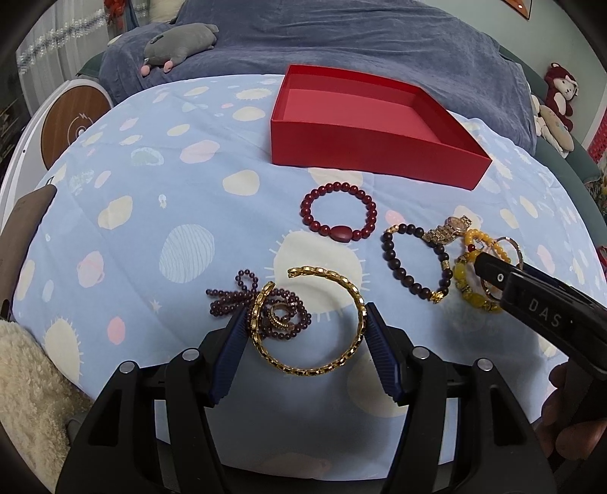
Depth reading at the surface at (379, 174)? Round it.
22 cm.
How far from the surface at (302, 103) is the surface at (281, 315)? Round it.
31 cm.
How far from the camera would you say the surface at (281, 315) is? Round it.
14 cm.
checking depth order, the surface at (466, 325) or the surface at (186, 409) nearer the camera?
The surface at (186, 409).
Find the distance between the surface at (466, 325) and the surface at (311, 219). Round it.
15 cm.
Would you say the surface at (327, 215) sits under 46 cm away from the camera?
Yes.
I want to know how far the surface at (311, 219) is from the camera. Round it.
17 cm.
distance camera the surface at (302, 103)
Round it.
30 cm.
